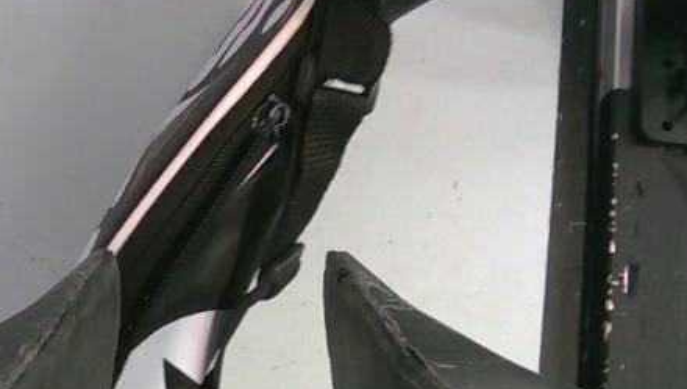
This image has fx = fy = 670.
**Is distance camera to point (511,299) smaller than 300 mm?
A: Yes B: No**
B

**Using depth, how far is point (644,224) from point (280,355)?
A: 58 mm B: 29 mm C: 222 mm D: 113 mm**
C

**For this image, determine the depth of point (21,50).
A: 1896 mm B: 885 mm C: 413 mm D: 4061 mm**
C

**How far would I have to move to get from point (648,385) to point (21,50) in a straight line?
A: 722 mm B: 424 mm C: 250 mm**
B

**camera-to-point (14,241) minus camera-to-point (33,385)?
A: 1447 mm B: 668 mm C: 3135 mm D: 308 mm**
D

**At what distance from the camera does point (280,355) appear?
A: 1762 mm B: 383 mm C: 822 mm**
B

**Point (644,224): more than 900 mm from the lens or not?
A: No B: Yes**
A

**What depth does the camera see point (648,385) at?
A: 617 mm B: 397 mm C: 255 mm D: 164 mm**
B

